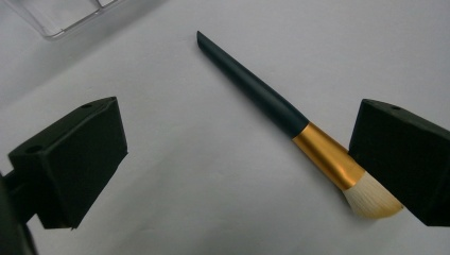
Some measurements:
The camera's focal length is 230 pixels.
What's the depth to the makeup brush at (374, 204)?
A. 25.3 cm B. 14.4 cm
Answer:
B.
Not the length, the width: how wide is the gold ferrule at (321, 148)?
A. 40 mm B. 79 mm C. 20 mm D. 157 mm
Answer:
C.
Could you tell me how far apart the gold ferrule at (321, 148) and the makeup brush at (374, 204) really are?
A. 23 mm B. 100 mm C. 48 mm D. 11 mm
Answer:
C.
